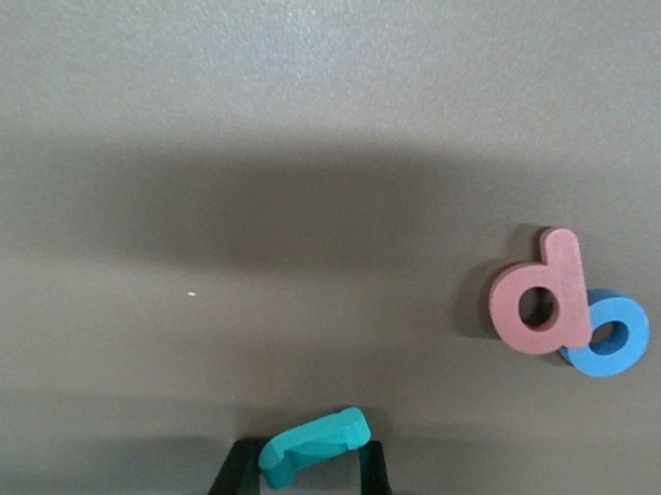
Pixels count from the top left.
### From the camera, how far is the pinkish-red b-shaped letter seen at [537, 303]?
14.2 cm.

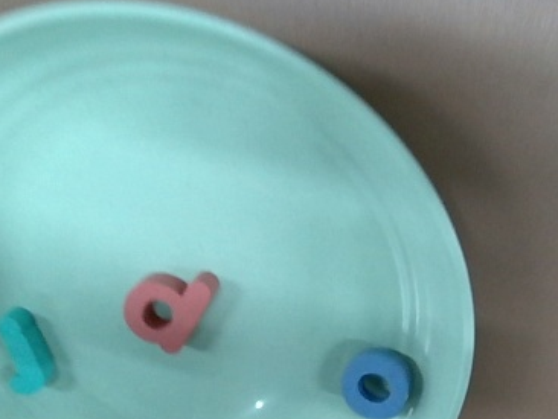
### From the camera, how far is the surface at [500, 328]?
19.4 cm.

